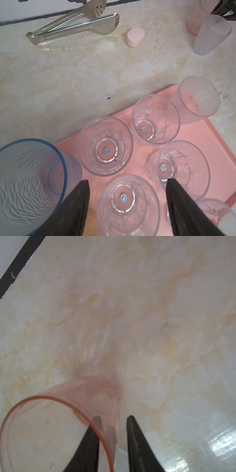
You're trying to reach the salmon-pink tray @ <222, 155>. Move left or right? Right
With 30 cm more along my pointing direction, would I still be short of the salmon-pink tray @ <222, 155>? No
